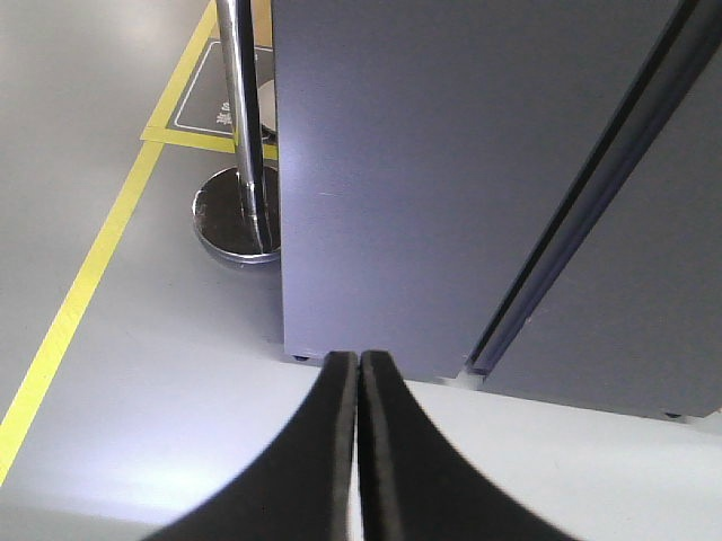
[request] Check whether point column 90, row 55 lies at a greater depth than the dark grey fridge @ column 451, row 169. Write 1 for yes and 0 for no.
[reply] 1
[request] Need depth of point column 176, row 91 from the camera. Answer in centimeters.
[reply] Depth: 166.1 centimeters.
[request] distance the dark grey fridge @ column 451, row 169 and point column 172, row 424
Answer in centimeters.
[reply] My estimate is 77.9 centimeters.
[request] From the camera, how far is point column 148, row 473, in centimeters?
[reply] 105.7 centimeters from the camera.
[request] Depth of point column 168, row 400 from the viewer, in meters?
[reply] 1.138 meters.
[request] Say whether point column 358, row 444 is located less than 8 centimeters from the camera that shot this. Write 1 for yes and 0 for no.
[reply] 0
